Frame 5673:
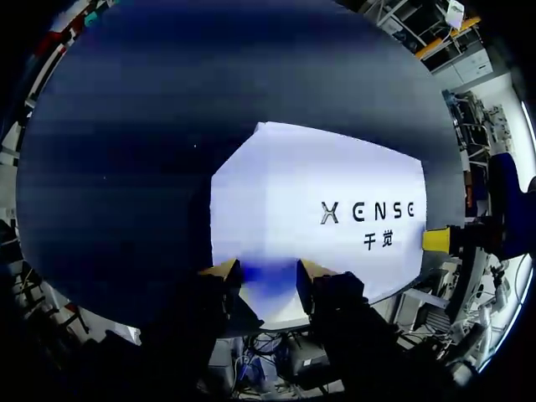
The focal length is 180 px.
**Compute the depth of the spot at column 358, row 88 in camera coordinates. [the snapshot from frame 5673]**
7 inches

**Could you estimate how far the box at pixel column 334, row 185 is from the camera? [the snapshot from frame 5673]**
5 inches

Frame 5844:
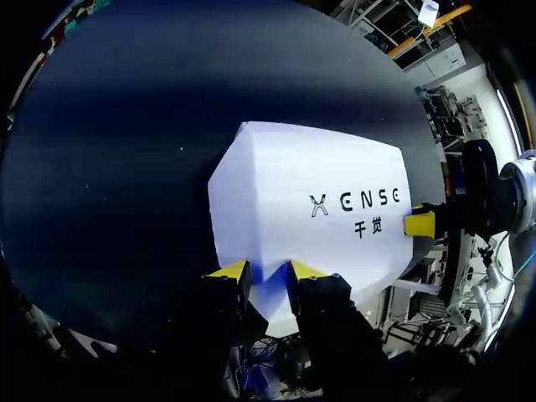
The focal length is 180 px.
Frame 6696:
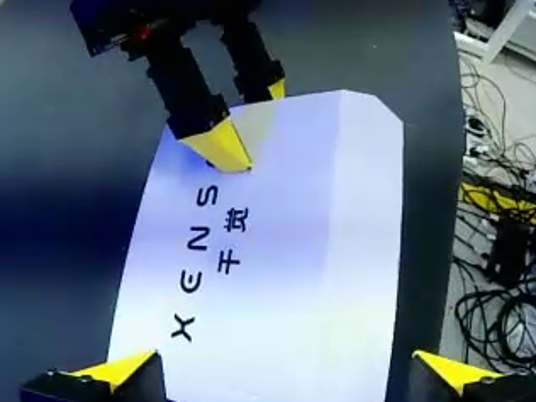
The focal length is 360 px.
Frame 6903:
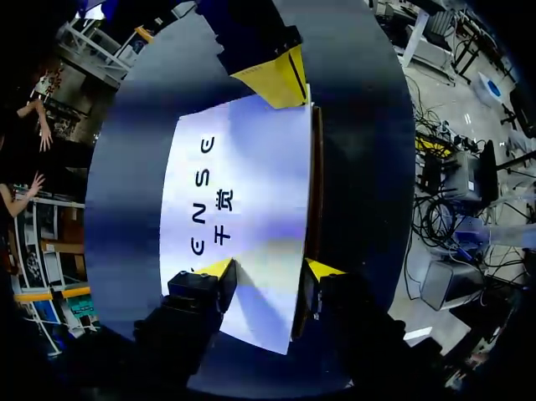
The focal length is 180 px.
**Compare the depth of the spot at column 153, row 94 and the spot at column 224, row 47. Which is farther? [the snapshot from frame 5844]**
the spot at column 224, row 47

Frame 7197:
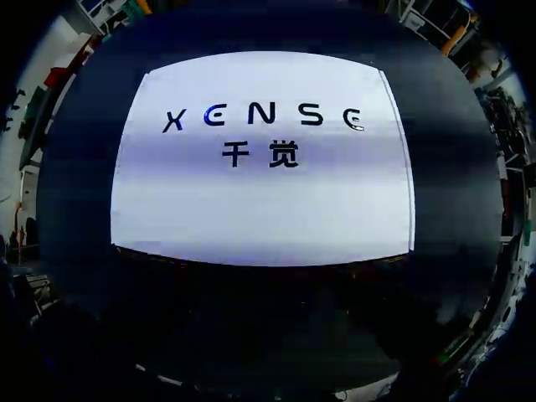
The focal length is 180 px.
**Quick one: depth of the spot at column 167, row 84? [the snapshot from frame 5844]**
5 inches

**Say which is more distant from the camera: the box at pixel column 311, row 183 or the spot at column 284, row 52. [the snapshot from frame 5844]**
the spot at column 284, row 52

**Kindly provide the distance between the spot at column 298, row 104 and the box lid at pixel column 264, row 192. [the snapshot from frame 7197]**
2 inches

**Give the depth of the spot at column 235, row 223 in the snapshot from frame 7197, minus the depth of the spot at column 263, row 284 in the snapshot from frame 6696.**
-4 inches

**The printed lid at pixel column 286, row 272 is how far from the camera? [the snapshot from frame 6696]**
7 inches

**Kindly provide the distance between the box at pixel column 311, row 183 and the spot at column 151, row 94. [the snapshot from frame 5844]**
7 inches

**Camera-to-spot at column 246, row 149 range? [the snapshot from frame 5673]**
4 inches

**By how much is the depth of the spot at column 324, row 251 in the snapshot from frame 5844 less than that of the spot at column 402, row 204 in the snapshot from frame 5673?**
1 inch

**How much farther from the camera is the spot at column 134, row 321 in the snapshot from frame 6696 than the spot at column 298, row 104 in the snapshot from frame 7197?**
5 inches

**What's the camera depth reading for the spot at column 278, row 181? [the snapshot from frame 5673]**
4 inches

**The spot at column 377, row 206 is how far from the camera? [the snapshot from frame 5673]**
5 inches

